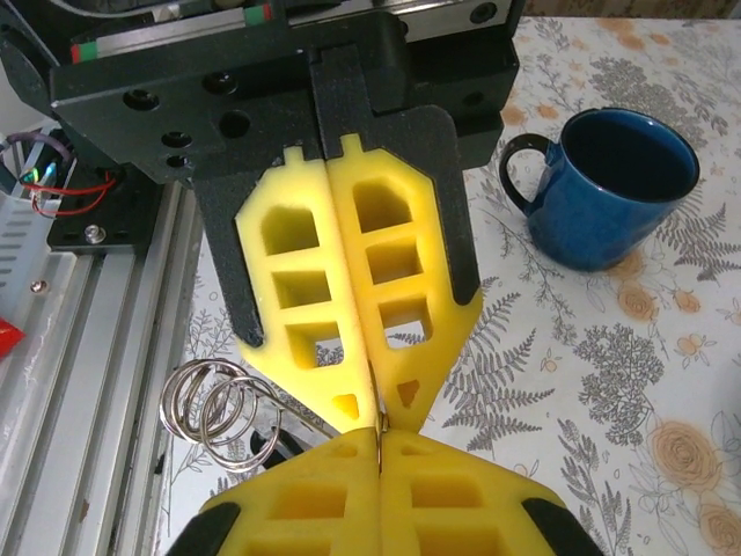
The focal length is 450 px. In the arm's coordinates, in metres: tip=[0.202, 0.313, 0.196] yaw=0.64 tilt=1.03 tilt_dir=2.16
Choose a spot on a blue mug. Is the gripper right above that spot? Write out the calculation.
Blue mug: pixel (621, 168)
Where the gripper would land: (351, 530)
Offset right in the picture ≈ 0.198 m
Offset up in the picture ≈ 0.229 m
Picture right, in the arm's axes = (cos(yaw), sin(yaw)) = (cos(0.64), sin(0.64)) = (0.802, 0.597)
Picture up, in the arm's axes = (-sin(yaw), cos(yaw)) = (-0.597, 0.802)
Move = offset right × picture right + offset up × picture up = 0.198 × (0.802, 0.597) + 0.229 × (-0.597, 0.802) = (0.022, 0.302) m
New position = tip + move = (0.202, 0.313) + (0.022, 0.302) = (0.224, 0.615) m
Length of the move = √(0.022² + 0.302²) = 0.303 m
Lined up (within 0.02 m)? 0.303 ≥ 0.02, so no
